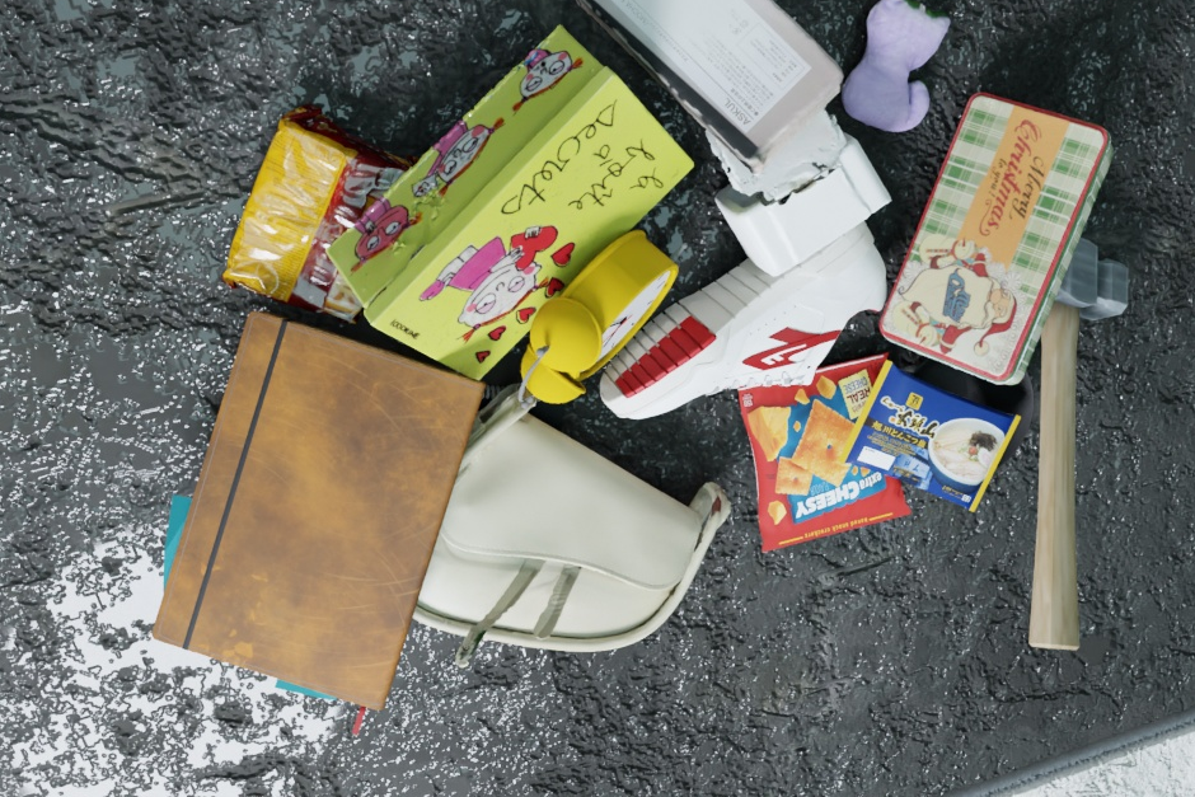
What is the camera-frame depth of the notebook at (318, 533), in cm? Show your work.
Edges: (366, 344), (262, 674)
Real span across the line of sight ~ 23.3 cm
Span in pixels = sqrt((366 - 262)**2 + (674 - 344)**2) = 346 px
Focal length ~ 1170 px
Distance = focal length * real span / span in pixels = 1170 * 23.3 / 346 = 78.8 cm
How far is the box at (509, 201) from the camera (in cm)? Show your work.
Edges: (630, 88), (385, 335)
Real span across the line of sight ~ 23.4 cm
Span in pixels = sqrt((630 - 385)**2 + (335 - 88)**2) = 348 px
Distance = focal length * real span / span in pixels = 1170 * 23.4 / 348 = 78.7 cm
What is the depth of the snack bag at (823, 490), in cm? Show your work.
Edges: (821, 369), (846, 531)
Real span across the line of sight ~ 13.5 cm
Span in pixels = sqrt((846 - 821)**2 + (531 - 369)**2) = 164 px
Distance = focal length * real span / span in pixels = 1170 * 13.5 / 164 = 96.3 cm
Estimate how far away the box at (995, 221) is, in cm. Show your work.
Edges: (1047, 111), (944, 365)
Real span across the line of sight ~ 20.8 cm
Span in pixels = sqrt((1047 - 944)**2 + (365 - 111)**2) = 274 px
Distance = focal length * real span / span in pixels = 1170 * 20.8 / 274 = 88.8 cm
